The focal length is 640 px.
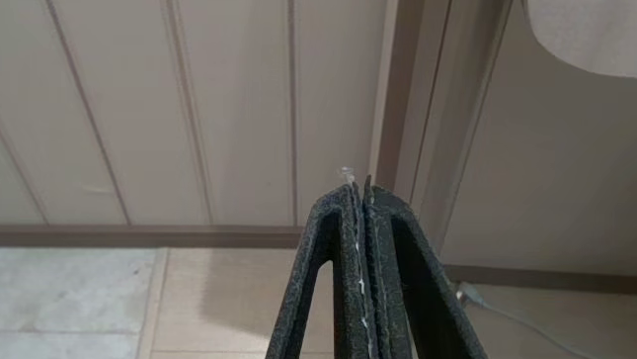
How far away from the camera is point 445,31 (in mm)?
644

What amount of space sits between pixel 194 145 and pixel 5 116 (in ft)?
0.810

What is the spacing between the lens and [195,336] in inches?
36.27

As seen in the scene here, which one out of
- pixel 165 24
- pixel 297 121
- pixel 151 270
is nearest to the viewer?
pixel 165 24

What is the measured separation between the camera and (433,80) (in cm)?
69.5

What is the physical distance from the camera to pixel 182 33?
70.9 centimetres

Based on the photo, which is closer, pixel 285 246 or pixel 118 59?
pixel 118 59

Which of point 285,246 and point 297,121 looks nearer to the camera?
point 297,121

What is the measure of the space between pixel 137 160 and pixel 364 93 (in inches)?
13.15

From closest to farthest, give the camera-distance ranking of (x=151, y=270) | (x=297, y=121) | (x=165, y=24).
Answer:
(x=165, y=24) → (x=297, y=121) → (x=151, y=270)

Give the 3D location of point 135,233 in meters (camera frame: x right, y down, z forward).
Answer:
(-0.293, 0.088, 1.017)

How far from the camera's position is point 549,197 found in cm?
84.2

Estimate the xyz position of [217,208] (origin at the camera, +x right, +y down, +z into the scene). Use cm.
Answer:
(-15.2, 4.4, 96.3)

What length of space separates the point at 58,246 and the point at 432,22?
70.8cm

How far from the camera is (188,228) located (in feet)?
3.311

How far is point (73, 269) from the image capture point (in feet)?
3.276

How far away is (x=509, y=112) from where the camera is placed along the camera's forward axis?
72.7cm

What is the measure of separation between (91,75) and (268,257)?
1.308ft

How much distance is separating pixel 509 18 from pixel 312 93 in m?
0.242

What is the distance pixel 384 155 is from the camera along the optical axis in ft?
2.585

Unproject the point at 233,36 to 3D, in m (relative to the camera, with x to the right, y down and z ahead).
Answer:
(-0.093, -0.155, 0.710)

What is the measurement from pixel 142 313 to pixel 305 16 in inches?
20.44

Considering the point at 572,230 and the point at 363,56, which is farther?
the point at 572,230
